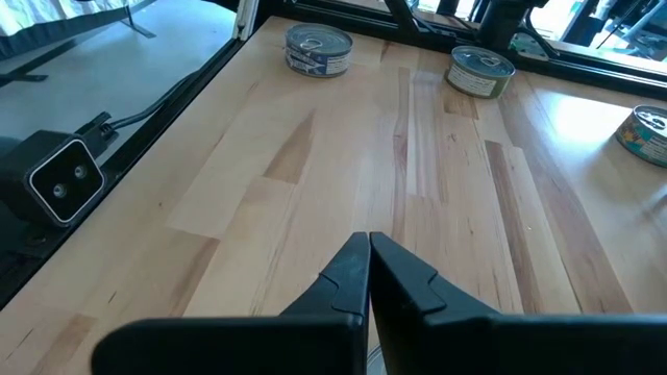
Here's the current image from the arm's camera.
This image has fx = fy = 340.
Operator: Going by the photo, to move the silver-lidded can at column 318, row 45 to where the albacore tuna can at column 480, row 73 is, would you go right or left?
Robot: Right.
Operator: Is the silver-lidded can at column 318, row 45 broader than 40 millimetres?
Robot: Yep.
